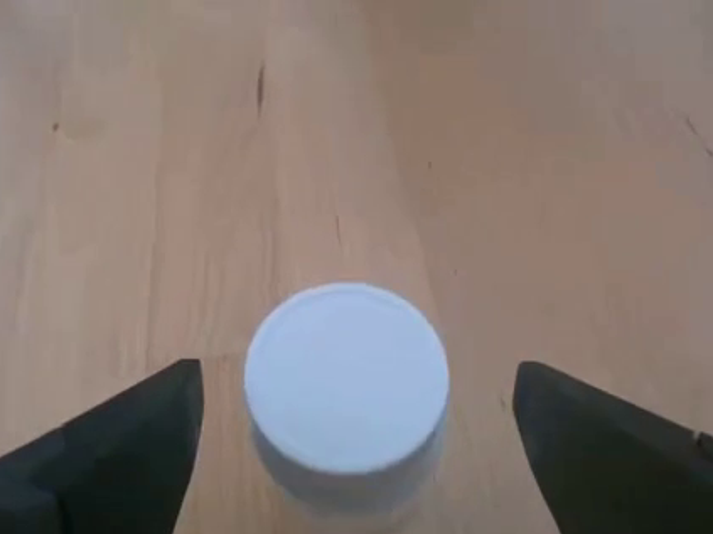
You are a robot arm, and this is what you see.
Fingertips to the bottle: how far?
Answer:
roughly 1.8 centimeters
